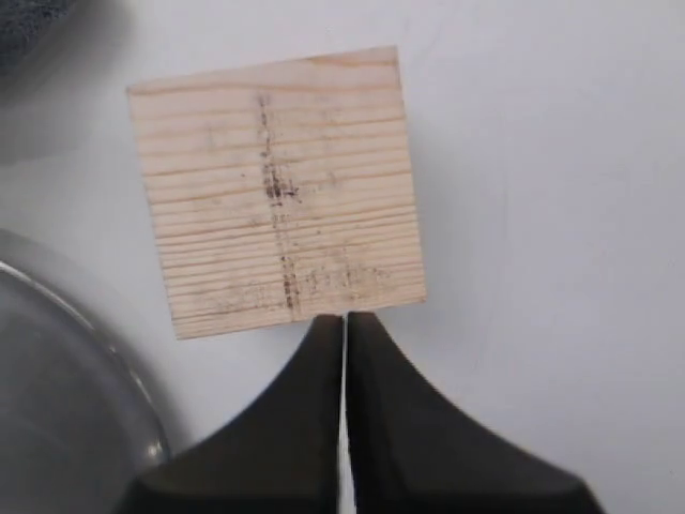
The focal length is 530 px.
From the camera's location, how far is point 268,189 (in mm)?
157

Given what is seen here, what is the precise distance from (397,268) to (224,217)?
0.180 feet

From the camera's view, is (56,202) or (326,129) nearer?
(326,129)

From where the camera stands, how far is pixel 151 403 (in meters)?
0.238

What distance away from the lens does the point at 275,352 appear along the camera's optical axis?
251 millimetres

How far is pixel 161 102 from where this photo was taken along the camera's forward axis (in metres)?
0.153

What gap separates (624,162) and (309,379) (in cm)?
21.4

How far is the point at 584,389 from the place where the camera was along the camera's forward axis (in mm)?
259

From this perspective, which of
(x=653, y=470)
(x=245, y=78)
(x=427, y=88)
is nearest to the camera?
(x=245, y=78)

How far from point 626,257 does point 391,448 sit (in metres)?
0.226

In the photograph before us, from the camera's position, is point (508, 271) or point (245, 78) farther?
point (508, 271)

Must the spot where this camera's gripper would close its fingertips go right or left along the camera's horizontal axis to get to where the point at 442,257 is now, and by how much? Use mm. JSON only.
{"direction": "right", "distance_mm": 46}

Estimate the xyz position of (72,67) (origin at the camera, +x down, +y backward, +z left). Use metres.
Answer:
(-0.071, -0.229, 0.116)

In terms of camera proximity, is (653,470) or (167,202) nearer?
(167,202)

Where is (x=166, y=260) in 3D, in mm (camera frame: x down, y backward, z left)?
(8, -159, 52)

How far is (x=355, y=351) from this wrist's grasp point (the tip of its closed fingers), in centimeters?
2.1

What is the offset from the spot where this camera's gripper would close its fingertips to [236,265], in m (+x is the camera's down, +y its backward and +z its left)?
(-0.022, -0.040, 0.033)

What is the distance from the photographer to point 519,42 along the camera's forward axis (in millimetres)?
234

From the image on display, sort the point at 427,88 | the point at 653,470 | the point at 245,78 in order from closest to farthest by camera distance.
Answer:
the point at 245,78
the point at 427,88
the point at 653,470

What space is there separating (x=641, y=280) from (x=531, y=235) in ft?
0.190

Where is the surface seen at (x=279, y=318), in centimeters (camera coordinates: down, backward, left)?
(2.6, -16.3, 1.9)

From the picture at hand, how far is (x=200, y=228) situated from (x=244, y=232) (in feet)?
0.043

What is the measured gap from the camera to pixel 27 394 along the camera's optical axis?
242 millimetres

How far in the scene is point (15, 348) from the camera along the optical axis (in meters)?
0.238

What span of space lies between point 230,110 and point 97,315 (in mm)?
139

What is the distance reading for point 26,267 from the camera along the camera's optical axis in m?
0.238

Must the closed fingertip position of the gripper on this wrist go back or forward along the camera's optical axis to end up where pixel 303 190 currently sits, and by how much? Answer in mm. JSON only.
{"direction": "forward", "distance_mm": 38}
